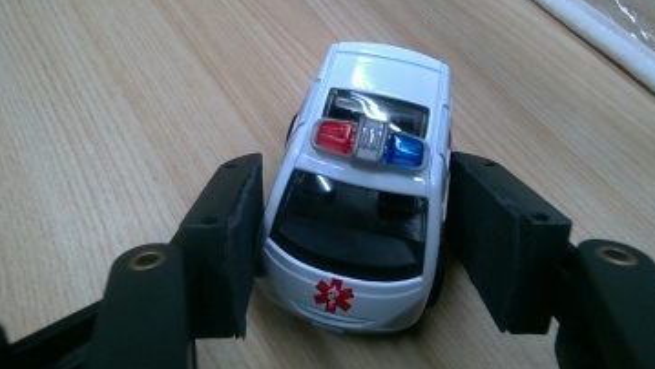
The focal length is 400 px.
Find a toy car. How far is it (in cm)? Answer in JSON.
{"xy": [353, 254], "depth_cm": 7.6}
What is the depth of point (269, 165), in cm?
12.1
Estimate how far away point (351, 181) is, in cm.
7.9
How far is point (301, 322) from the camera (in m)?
0.10
